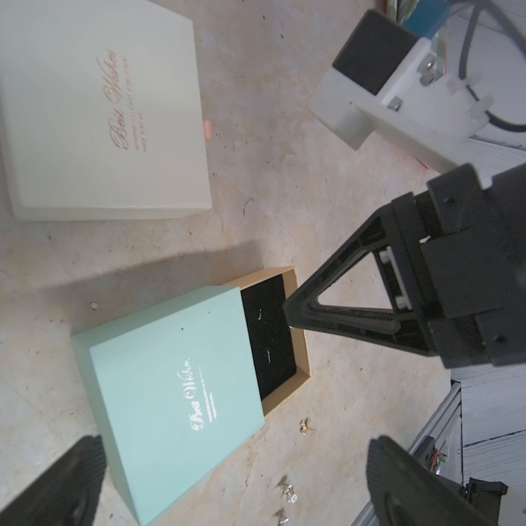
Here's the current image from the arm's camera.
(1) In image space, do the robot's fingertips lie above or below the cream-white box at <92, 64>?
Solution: below
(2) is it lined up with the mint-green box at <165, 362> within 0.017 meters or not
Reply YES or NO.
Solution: NO
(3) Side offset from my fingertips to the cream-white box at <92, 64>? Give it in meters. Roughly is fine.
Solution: 0.06 meters left
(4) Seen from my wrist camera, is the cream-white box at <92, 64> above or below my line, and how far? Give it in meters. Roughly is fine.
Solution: 0.11 meters up
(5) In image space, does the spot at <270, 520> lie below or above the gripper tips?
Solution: below
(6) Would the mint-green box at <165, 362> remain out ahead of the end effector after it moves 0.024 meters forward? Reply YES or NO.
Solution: YES
